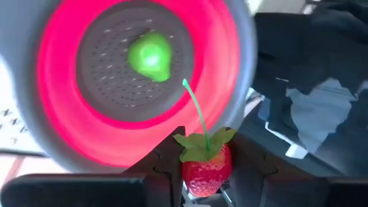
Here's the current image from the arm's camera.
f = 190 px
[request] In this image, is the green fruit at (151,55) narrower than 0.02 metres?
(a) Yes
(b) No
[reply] (b)
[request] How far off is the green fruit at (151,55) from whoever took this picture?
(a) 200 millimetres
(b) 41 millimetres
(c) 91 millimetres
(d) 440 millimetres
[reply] (a)
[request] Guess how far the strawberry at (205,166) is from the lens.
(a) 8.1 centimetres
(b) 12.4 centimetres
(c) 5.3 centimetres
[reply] (a)
